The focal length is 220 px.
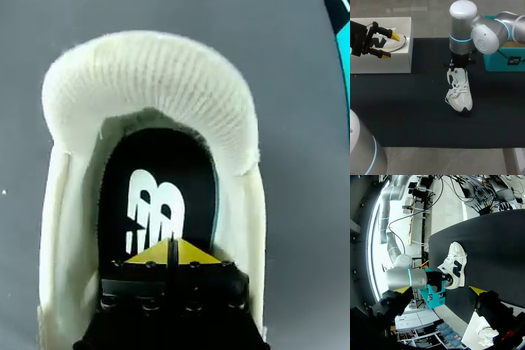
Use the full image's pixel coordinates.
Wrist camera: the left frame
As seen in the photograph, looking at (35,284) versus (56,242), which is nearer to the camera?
(56,242)

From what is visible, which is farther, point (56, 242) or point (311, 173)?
point (311, 173)

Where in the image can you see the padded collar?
(153, 81)

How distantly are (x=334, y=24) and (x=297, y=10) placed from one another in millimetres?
47

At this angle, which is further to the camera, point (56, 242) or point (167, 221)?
point (167, 221)

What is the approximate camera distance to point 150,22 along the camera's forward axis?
14.8cm

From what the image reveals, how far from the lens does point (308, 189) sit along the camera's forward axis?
0.153 meters

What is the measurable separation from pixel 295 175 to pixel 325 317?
0.158 metres

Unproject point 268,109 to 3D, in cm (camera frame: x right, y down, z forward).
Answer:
(7.0, -4.8, 15.2)

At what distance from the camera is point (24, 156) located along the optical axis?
143 millimetres

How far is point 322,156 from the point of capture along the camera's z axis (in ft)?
0.504

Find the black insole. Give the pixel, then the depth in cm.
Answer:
[153,186], 13.3 cm

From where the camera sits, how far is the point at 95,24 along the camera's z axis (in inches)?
5.75

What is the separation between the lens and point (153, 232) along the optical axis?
0.430 feet

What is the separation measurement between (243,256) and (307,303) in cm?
14.5

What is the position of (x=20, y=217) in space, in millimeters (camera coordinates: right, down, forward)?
(-119, 35, 142)

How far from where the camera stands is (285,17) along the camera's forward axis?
0.154m

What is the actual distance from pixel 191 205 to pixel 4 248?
159 millimetres

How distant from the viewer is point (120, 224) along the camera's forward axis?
5.13 inches
